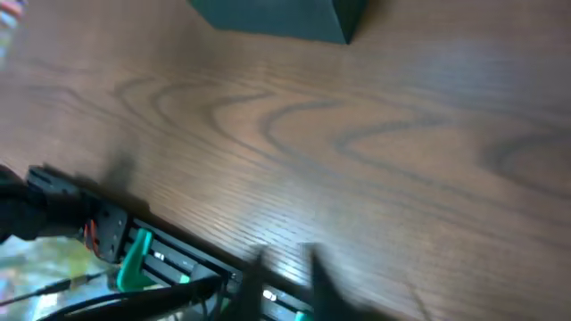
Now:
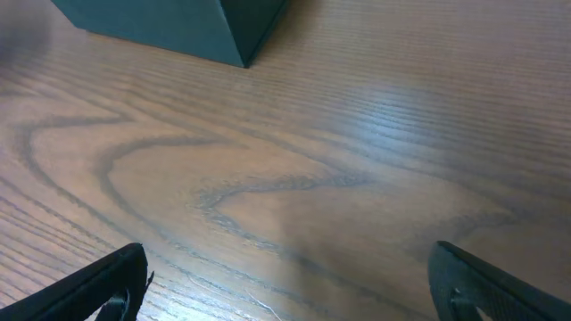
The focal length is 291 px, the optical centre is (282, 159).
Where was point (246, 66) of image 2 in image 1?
[348, 43]
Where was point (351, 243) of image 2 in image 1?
[435, 160]
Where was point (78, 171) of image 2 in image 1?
[249, 132]
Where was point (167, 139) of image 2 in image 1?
[301, 105]
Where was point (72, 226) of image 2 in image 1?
[256, 165]
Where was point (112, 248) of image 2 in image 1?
[285, 175]
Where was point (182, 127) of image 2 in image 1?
[310, 95]
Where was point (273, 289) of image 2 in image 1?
[386, 189]
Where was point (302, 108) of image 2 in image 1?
[393, 71]
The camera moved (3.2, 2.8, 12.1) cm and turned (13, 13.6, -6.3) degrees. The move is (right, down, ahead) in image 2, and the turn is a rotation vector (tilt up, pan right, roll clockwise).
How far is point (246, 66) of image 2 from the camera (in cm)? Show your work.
Same point in image 1: (348, 43)
Lens distortion: small
With the camera's turn undone = (348, 43) rotated by (-13, -13.6, 6.3) degrees = (284, 120)
Parallax in y = 120 - 66 = 54 px
Pixels from centre = 120 - 159 = -39 px
Depth = (focal length * move down - pixels from centre * move ahead) / parallax = (291 * 2.8 - (-39) * 12.1) / 54 = (814.8 - (-471.9)) / 54 = 1286.7 / 54 = 23.8 cm
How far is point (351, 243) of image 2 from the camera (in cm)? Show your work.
Same point in image 1: (435, 160)
Lens distortion: small
With the camera's turn undone = (435, 160) rotated by (-13, -13.6, 6.3) degrees = (354, 237)
Parallax in y = 237 - 243 = -6 px, too small to triangulate
Depth ≈ 16.9 cm
